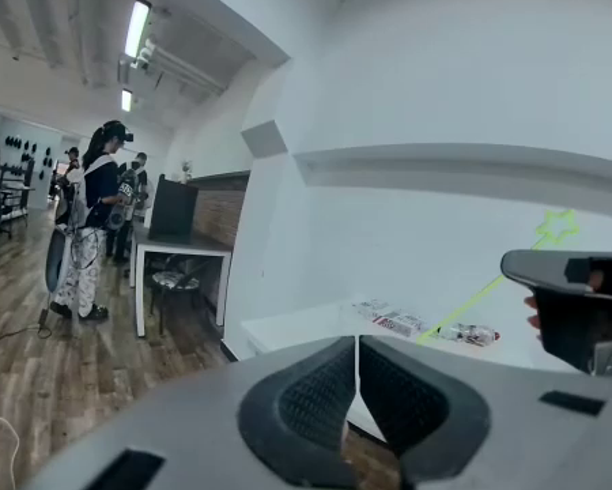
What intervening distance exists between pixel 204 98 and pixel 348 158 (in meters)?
4.096

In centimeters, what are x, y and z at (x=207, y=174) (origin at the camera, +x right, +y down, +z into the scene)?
(-119.1, -80.4, 232.8)

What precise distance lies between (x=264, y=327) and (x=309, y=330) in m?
0.137

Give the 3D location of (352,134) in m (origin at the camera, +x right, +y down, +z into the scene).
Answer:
(0.211, -0.540, 0.891)

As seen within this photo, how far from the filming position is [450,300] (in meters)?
0.683

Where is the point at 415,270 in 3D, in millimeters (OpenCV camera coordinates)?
(466, 116, 797)

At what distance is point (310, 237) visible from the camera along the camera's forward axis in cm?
124.5

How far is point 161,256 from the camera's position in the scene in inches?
81.07

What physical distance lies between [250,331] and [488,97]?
115.1cm

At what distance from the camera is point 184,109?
3987 millimetres

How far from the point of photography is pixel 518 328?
0.482 meters

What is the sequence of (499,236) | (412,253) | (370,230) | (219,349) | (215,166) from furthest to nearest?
(215,166)
(219,349)
(370,230)
(412,253)
(499,236)

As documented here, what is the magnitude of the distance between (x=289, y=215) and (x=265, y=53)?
112.5 cm

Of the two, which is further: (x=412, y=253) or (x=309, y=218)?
(x=309, y=218)

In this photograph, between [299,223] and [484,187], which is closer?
[484,187]

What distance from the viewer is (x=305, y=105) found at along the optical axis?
3.774 feet

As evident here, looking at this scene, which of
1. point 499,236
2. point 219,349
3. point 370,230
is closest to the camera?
point 499,236

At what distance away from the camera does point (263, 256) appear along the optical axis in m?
1.233

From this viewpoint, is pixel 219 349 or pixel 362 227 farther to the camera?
pixel 219 349

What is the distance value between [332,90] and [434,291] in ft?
4.013

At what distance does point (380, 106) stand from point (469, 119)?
0.422 meters

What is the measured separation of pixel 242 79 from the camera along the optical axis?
7.374ft

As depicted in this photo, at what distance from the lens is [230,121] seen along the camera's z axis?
7.075ft
